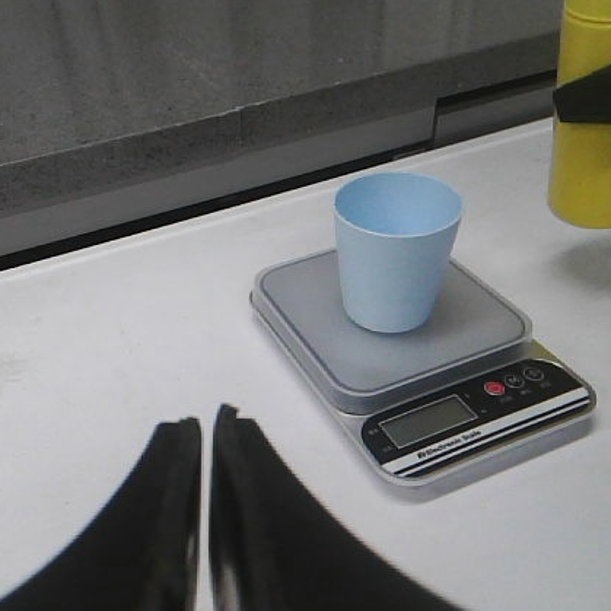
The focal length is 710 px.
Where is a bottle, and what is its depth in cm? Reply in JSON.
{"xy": [604, 165], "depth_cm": 45.3}
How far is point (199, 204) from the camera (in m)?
0.67
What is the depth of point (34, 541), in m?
0.40
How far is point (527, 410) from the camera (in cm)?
42.2
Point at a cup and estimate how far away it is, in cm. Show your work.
Position in the image: (397, 220)
Edge pixels: (398, 172), (398, 331)
Size in the image = 331 - 172 = 159 px
Actual size ≈ 10.0 cm
Depth = focal length × actual size / size in the image = 710 × 10.0 / 159 = 44.7 cm
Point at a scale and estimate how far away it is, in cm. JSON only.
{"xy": [445, 403], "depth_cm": 43.0}
